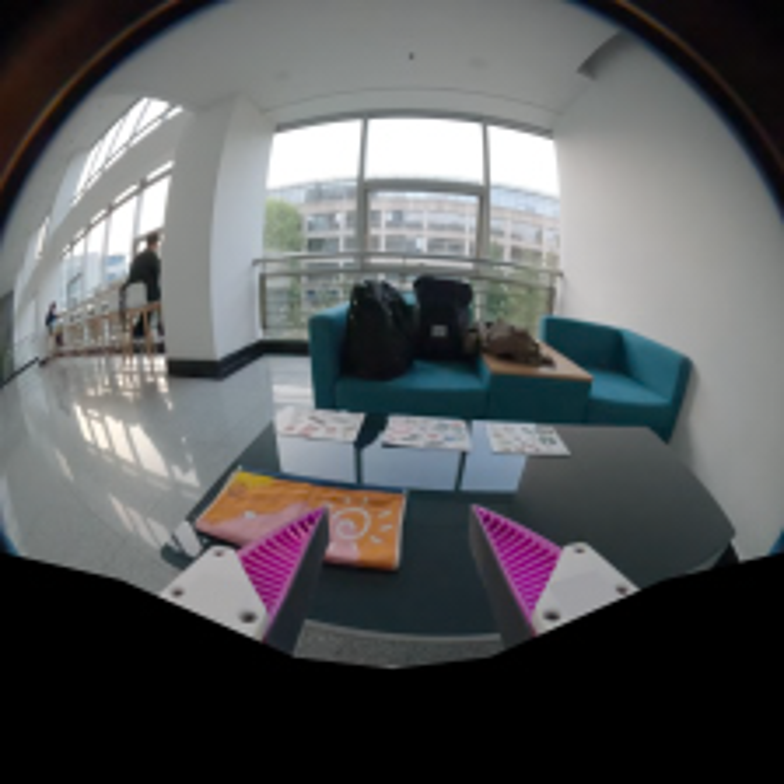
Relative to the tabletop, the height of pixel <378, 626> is 0.0 centimetres.
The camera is 38.9 centimetres above the tabletop.
